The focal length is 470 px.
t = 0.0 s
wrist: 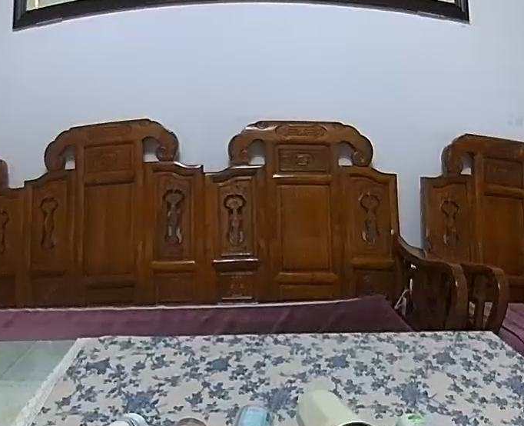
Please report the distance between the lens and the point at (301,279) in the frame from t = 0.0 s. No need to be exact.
1.7 metres.

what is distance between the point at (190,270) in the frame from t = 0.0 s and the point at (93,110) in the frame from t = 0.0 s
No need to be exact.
0.7 metres.

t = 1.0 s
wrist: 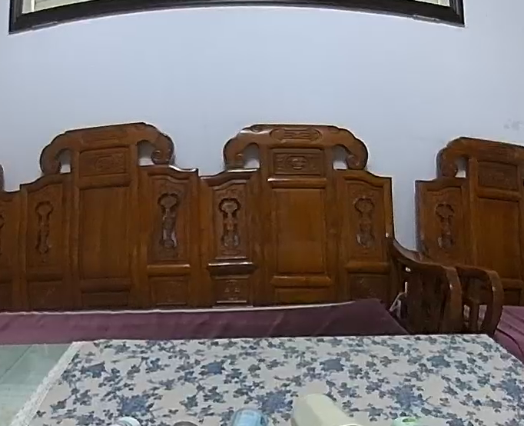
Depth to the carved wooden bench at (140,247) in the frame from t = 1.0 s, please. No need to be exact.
1.7 metres.

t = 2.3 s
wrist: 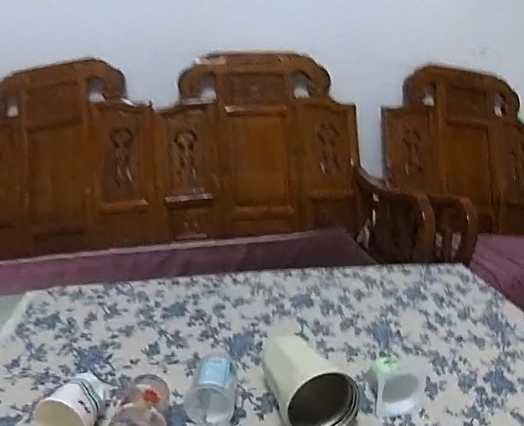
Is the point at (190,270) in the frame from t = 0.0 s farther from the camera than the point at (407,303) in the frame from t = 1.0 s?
Yes.

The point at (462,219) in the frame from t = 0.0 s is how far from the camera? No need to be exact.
1.7 metres.

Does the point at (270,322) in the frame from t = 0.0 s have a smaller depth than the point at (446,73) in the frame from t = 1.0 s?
Yes.

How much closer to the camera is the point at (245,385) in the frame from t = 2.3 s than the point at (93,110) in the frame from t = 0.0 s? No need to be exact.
1.2 metres.

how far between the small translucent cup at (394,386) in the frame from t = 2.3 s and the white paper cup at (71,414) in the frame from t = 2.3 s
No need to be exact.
0.4 metres.

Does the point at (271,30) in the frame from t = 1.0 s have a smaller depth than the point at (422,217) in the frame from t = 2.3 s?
No.

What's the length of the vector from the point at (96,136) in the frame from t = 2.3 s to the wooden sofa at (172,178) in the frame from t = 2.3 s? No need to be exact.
0.3 metres.

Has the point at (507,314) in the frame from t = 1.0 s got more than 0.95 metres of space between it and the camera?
Yes.

